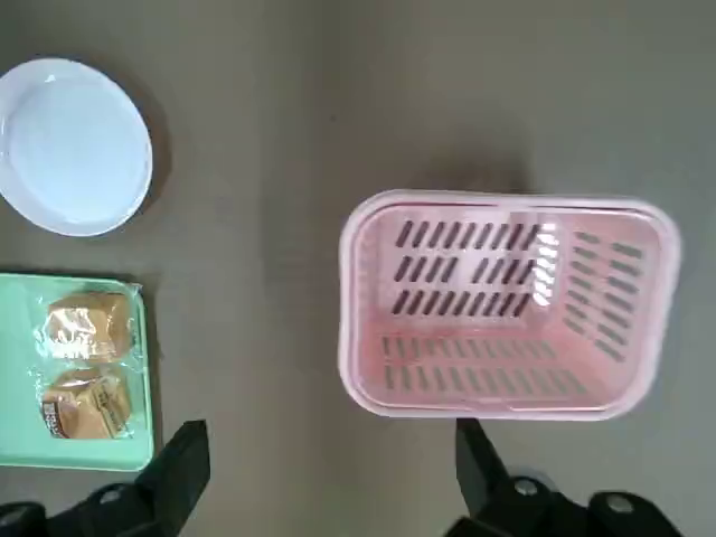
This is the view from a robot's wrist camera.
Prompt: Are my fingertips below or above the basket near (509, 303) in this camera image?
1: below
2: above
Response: 1

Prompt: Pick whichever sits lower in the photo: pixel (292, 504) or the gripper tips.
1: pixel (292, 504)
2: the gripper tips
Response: 1

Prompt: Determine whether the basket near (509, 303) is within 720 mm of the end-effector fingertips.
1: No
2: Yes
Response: 2

